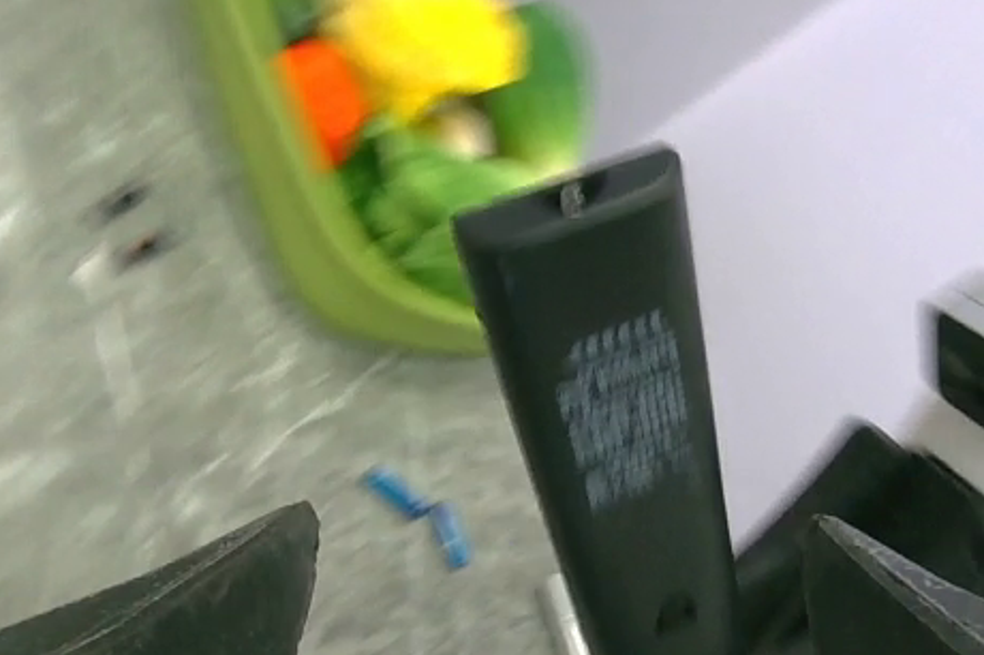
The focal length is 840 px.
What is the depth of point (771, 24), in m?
0.894
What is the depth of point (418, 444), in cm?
55.5
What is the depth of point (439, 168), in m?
0.485
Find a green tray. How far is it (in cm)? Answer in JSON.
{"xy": [345, 277], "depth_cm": 47.7}
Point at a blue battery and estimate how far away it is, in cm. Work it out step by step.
Pixel: (446, 516)
Edge pixels: (438, 506), (463, 566)
Size in pixels = √((463 − 438)² + (566 − 506)²) = 65 px
Physical size ≈ 4.1 cm
Depth = focal length × physical size / size in pixels = 840 × 4.1 / 65 = 53.0 cm
